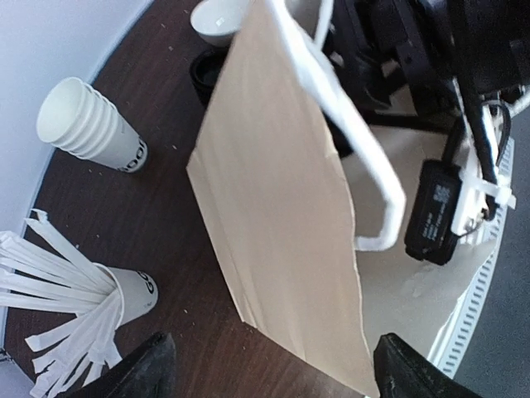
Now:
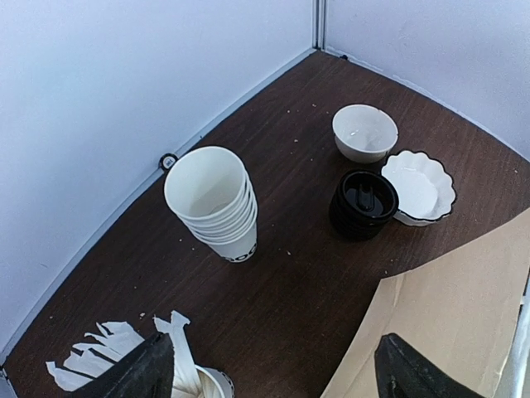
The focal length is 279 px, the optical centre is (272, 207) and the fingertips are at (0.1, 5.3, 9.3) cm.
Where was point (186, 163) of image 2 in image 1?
[52, 103]
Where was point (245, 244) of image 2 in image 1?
[124, 148]
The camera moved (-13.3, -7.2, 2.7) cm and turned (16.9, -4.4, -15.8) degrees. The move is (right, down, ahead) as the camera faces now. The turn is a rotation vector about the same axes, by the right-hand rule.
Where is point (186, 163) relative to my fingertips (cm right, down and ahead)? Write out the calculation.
In image 1: (52, 103)
Lens distortion: too large to triangulate
Depth by eye ≈ 29.6 cm
Right of the camera ≈ -9.4 cm
Down from the camera ≈ -4.8 cm
From the fingertips = (right, down, depth) - fingertips = (-9.4, -4.8, 29.6) - (0.1, 5.3, 9.3) = (-9.5, -10.1, 20.3) cm
Between the fingers? no
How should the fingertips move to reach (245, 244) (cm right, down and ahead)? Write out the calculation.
In image 1: (124, 148)
Lens distortion: too large to triangulate
Depth by eye ≈ 35.7 cm
Right of the camera = (x - centre x) × depth / focal length = (245 - 272) × 35.7 / 279 = -3.5 cm
Down from the camera = (y - centre y) × depth / focal length = (244 - 207) × 35.7 / 279 = 4.7 cm
From the fingertips = (right, down, depth) - fingertips = (-3.5, 4.7, 35.7) - (0.1, 5.3, 9.3) = (-3.6, -0.6, 26.4) cm
Between the fingers? no
